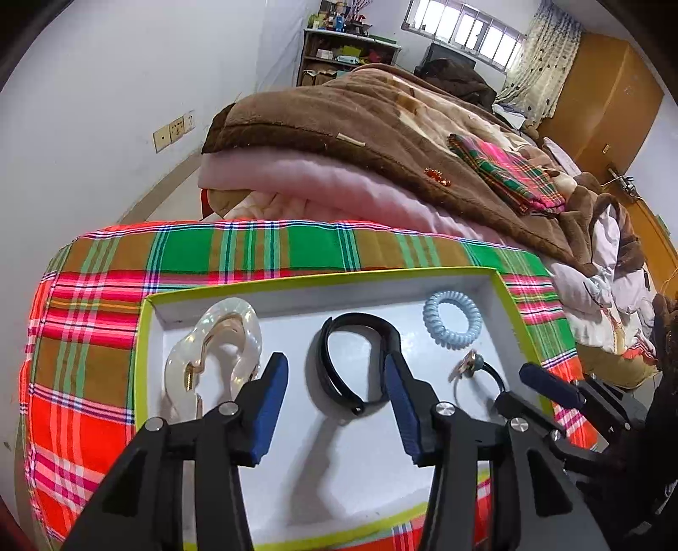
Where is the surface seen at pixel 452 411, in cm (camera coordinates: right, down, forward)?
(3.9, 3.9, 7.3)

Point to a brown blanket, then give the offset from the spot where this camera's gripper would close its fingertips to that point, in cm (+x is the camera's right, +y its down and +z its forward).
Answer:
[339, 123], offset (0.7, -28.4, 19.9)

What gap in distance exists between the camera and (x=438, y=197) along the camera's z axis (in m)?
0.352

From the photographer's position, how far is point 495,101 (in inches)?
57.81

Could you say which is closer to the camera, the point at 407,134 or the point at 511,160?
the point at 407,134

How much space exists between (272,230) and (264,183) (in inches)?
6.08

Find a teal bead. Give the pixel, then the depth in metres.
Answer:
[479, 367], 0.177 metres

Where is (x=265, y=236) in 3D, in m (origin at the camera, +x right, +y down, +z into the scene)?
(-0.059, -0.046, 0.210)

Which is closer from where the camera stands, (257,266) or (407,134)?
(257,266)

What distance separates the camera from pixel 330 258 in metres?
0.212

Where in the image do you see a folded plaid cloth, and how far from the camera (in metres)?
[509,170], 0.536 metres

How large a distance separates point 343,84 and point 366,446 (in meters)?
0.690

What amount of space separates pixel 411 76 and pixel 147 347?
5.613 feet

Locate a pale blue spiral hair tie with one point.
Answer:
[452, 320]

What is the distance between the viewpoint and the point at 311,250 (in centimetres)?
21.2

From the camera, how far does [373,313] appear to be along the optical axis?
7.62 inches

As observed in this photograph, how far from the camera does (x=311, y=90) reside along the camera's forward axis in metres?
0.377

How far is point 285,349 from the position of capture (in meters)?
0.166

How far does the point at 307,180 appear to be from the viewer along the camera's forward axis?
0.318 m

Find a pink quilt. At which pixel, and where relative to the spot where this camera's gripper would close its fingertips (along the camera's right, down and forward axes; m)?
(322, 191), offset (-0.016, -0.167, 0.195)

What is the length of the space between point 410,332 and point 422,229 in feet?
0.710

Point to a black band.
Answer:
[360, 317]

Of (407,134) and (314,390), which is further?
(407,134)
